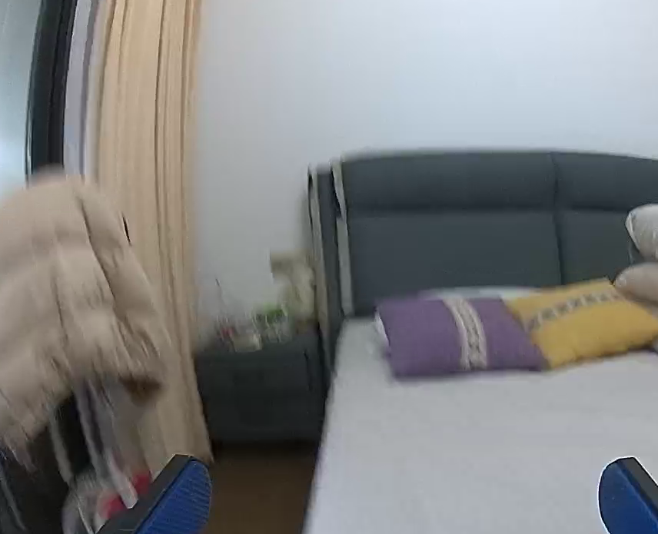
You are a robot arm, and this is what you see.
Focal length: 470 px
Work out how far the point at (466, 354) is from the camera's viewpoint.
around 1.14 m
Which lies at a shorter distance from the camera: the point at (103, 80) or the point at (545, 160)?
the point at (103, 80)
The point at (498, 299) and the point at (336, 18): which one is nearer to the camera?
the point at (498, 299)
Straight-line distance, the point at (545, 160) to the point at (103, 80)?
around 1.70 m
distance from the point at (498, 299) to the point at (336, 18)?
around 1.45 m
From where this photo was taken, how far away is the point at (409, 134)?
around 2.00 m
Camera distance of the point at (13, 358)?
around 0.84 m
